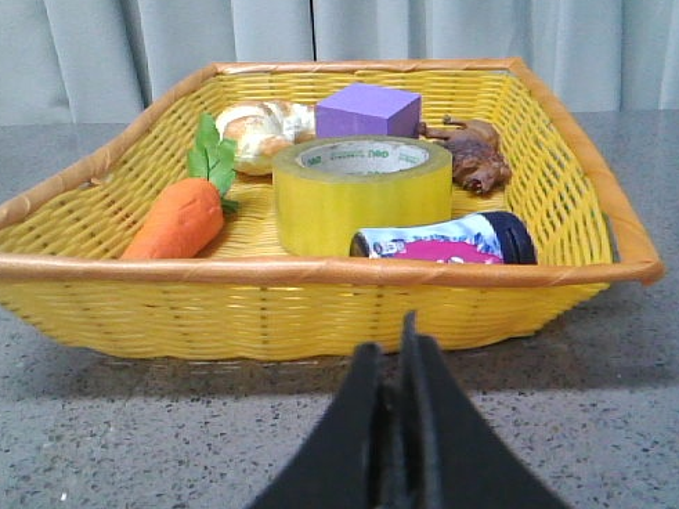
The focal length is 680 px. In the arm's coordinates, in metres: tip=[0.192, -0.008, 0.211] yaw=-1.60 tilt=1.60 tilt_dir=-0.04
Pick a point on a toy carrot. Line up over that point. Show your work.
Toy carrot: at (184, 219)
Where the gripper would land: below the image
Gap right in the image: about -0.123 m
Gap up in the image: about 0.266 m
Image right, in the arm's axes = (cos(yaw), sin(yaw)) = (cos(-1.60), sin(-1.60)) = (-0.029, -1.000)
Image up, in the arm's axes = (-sin(yaw), cos(yaw)) = (1.000, -0.029)
Move = gap right * image right + gap up * image up = -0.123 * (-0.029, -1.000) + 0.266 * (1.000, -0.029) = (0.270, 0.115) m
Target = tip + move = (0.192, -0.008) + (0.270, 0.115) = (0.462, 0.107) m
Distance to move = sqrt(0.270^2 + 0.115^2) = 0.293 m
Already lined up (within 0.02 m)? 0.293 >= 0.02, so no
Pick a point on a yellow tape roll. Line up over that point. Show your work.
Yellow tape roll: at (338, 187)
Where the gripper would land: below the image
Gap right in the image: about -0.032 m
Gap up in the image: about 0.254 m
Image right, in the arm's axes = (cos(yaw), sin(yaw)) = (cos(-1.60), sin(-1.60)) = (-0.029, -1.000)
Image up, in the arm's axes = (-sin(yaw), cos(yaw)) = (1.000, -0.029)
Move = gap right * image right + gap up * image up = -0.032 * (-0.029, -1.000) + 0.254 * (1.000, -0.029) = (0.255, 0.025) m
Target = tip + move = (0.192, -0.008) + (0.255, 0.025) = (0.447, 0.017) m
Distance to move = sqrt(0.255^2 + 0.025^2) = 0.256 m
Already lined up (within 0.02 m)? 0.256 >= 0.02, so no
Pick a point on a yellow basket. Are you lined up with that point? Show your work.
Yellow basket: at (275, 295)
Where the gripper would land: below the image
Gap right in the image: about -0.049 m
Gap up in the image: about 0.139 m
Image right, in the arm's axes = (cos(yaw), sin(yaw)) = (cos(-1.60), sin(-1.60)) = (-0.029, -1.000)
Image up, in the arm's axes = (-sin(yaw), cos(yaw)) = (1.000, -0.029)
Move = gap right * image right + gap up * image up = -0.049 * (-0.029, -1.000) + 0.139 * (1.000, -0.029) = (0.140, 0.045) m
Target = tip + move = (0.192, -0.008) + (0.140, 0.045) = (0.332, 0.037) m
Distance to move = sqrt(0.140^2 + 0.045^2) = 0.147 m
Lined up (within 0.02 m)? 0.147 >= 0.02, so no
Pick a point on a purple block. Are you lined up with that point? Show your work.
Purple block: at (358, 108)
Where the gripper would land: below the image
Gap right in the image: about -0.024 m
Gap up in the image: about 0.383 m
Image right, in the arm's axes = (cos(yaw), sin(yaw)) = (cos(-1.60), sin(-1.60)) = (-0.029, -1.000)
Image up, in the arm's axes = (-sin(yaw), cos(yaw)) = (1.000, -0.029)
Move = gap right * image right + gap up * image up = -0.024 * (-0.029, -1.000) + 0.383 * (1.000, -0.029) = (0.384, 0.013) m
Target = tip + move = (0.192, -0.008) + (0.384, 0.013) = (0.576, 0.005) m
Distance to move = sqrt(0.384^2 + 0.013^2) = 0.384 m
Lined up (within 0.02 m)? 0.384 >= 0.02, so no
